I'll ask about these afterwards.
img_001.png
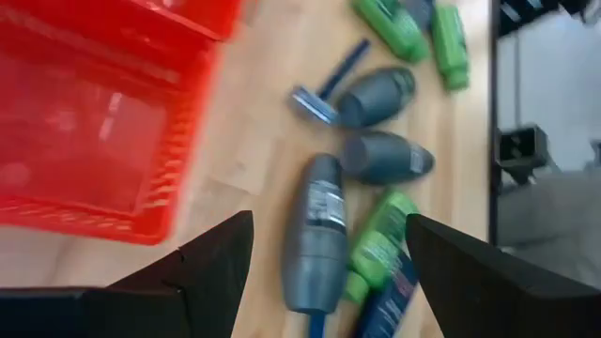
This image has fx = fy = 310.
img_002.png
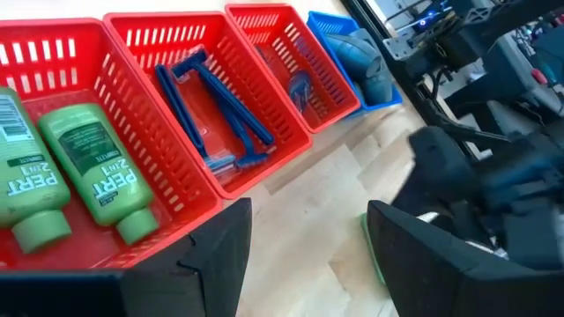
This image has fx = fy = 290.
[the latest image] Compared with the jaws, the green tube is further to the left in the image.
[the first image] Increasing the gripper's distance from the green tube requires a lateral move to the left.
